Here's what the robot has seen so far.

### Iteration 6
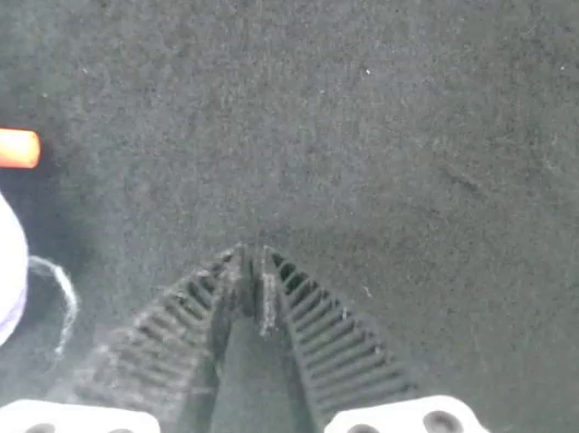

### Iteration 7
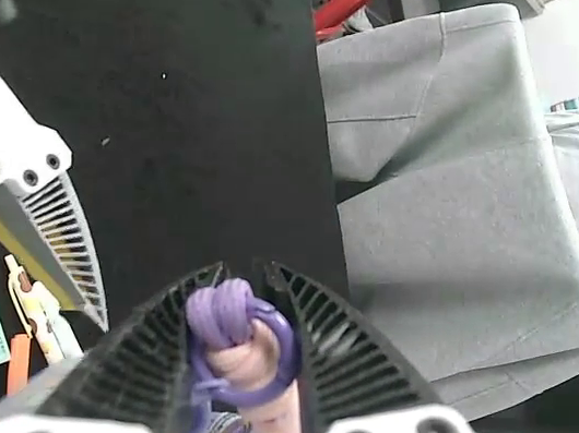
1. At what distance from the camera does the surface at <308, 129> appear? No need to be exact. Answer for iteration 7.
The camera's distance to the surface at <308, 129> comes out to 67 centimetres.
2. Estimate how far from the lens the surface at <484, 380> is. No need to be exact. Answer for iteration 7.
The camera is separated from the surface at <484, 380> by 66 centimetres.
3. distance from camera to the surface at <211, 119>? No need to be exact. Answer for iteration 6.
Seen from the camera, the surface at <211, 119> lies at a depth of 15 centimetres.
